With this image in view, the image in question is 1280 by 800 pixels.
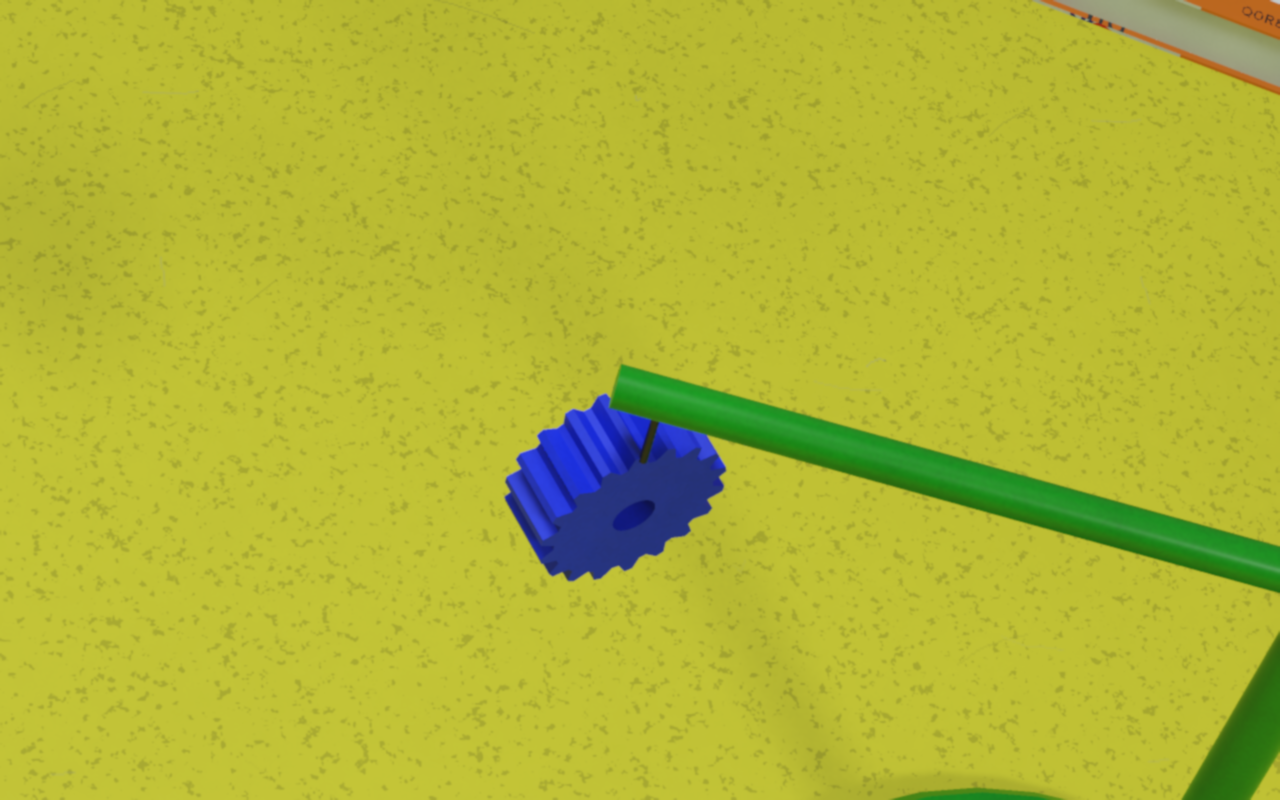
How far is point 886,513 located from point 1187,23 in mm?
187

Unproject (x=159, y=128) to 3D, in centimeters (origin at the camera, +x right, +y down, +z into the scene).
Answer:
(-11.8, -6.6, 87.0)

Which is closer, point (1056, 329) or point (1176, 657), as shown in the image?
point (1176, 657)

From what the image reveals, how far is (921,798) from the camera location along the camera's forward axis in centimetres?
77.5

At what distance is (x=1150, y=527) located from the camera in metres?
0.58

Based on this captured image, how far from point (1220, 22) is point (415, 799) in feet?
1.06

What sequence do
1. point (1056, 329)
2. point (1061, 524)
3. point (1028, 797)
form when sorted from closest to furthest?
point (1061, 524)
point (1028, 797)
point (1056, 329)

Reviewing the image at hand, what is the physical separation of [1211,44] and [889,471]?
1.298ft

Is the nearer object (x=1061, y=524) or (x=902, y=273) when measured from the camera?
(x=1061, y=524)

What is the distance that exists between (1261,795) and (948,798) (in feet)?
0.27

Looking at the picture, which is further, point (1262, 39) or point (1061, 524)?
point (1262, 39)

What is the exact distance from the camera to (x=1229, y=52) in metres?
0.95

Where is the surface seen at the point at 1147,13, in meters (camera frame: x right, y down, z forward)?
(0.135, -0.103, 0.946)

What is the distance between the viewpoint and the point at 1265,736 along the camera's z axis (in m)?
0.62

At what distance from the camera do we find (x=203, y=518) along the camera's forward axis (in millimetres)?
802

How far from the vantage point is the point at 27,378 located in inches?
32.14

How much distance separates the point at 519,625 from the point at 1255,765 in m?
0.22

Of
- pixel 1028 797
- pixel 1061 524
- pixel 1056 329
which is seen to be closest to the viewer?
pixel 1061 524

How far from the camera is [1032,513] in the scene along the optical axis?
584mm

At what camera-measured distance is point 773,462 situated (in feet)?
2.76

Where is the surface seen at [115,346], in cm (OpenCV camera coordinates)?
(-12.2, -1.2, 82.7)

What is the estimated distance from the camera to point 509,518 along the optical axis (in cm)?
81.7
